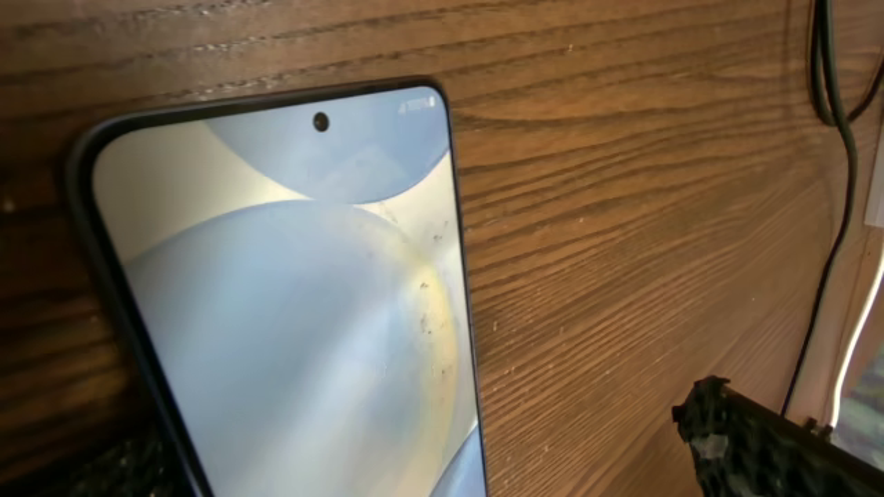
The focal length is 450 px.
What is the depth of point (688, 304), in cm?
22.7
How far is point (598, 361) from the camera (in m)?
0.187
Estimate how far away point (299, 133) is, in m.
0.084
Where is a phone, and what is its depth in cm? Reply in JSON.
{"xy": [265, 206], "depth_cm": 8.3}
